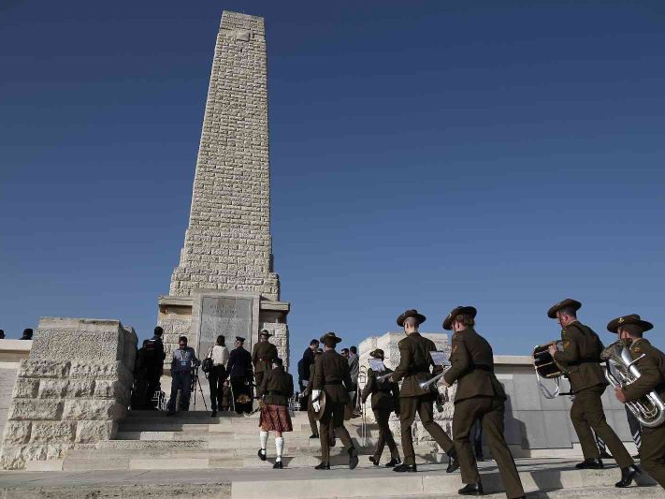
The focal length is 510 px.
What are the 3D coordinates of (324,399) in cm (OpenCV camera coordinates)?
(-11, 191, 646)

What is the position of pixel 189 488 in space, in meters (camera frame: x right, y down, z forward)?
(-1.20, 1.99, 4.23)

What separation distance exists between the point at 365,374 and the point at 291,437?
2.24 metres

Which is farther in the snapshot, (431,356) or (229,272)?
(229,272)

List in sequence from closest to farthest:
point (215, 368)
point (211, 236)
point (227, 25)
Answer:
point (215, 368)
point (211, 236)
point (227, 25)

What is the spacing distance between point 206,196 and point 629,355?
13921mm

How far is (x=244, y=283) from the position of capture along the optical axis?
1544 cm

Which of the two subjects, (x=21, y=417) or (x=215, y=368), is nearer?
(x=21, y=417)

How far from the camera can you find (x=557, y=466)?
6152mm

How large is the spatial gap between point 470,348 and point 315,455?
3.53 m

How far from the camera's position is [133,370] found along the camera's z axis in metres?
8.95

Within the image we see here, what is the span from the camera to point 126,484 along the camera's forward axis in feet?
14.1

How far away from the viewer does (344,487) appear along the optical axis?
14.4 feet

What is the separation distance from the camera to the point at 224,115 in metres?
17.8

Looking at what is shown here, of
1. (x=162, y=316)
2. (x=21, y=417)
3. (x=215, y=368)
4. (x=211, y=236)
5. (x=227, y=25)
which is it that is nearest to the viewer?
(x=21, y=417)

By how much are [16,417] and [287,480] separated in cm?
477

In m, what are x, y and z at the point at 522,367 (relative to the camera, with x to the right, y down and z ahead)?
(3.79, 2.35, 10.09)

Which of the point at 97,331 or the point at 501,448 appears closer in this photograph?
the point at 501,448

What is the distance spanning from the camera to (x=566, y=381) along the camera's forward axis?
9854 millimetres

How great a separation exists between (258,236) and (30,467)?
33.7ft

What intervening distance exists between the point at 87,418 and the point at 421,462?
478 centimetres

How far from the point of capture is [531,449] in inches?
351

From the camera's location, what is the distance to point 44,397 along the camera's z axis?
7.22 meters
